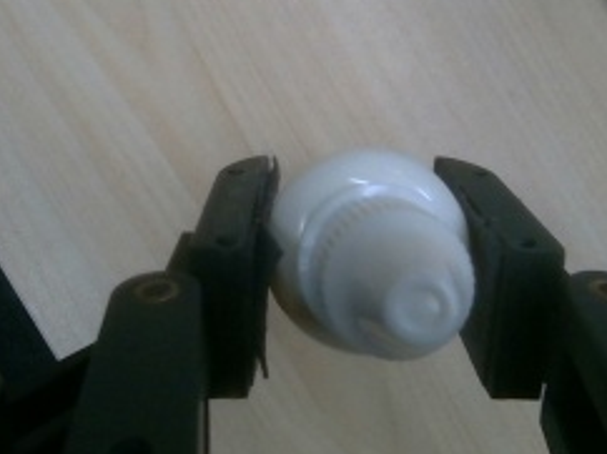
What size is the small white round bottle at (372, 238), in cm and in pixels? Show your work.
Real size ≈ 3.2 cm
Edge pixels: (369, 148), (378, 356)
Size in pixels = sqrt((378 - 369)^2 + (356 - 148)^2) = 208 px
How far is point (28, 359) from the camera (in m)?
0.230
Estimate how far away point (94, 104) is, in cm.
14.5
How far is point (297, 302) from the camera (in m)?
0.082
